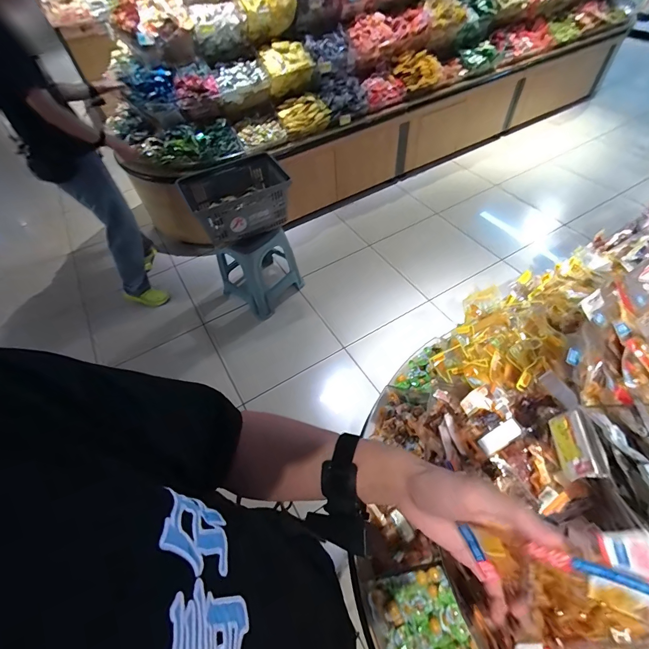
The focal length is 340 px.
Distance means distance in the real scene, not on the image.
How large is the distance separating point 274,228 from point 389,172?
1.38 metres

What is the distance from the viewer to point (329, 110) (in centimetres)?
201.1

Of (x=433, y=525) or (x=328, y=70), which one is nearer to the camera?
(x=433, y=525)

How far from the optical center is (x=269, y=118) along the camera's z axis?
1998 mm

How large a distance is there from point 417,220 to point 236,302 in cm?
135.1

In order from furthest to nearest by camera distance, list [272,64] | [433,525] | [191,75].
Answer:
[272,64] > [191,75] > [433,525]

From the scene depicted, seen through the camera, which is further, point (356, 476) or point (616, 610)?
point (356, 476)

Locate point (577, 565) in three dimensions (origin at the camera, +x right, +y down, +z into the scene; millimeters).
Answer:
(175, 167, 239)

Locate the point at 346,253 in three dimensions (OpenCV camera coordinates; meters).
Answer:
(0.145, -0.469, 2.289)

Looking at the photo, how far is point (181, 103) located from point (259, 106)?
1.402ft

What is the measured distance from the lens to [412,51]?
86.77 inches

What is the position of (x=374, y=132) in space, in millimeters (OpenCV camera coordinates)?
(339, -1291, 2317)

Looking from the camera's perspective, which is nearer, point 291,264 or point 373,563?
point 373,563

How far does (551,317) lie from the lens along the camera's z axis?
2.439 feet

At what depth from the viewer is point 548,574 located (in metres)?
0.26

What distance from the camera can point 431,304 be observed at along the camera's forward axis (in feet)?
6.60

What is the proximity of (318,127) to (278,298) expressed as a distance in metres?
1.05

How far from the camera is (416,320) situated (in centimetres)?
204.0

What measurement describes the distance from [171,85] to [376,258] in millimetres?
1415

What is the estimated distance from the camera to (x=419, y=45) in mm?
2205

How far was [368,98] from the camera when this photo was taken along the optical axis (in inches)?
83.86

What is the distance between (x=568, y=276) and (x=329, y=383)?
1.19 metres

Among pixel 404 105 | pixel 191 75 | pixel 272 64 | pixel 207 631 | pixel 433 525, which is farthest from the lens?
pixel 404 105
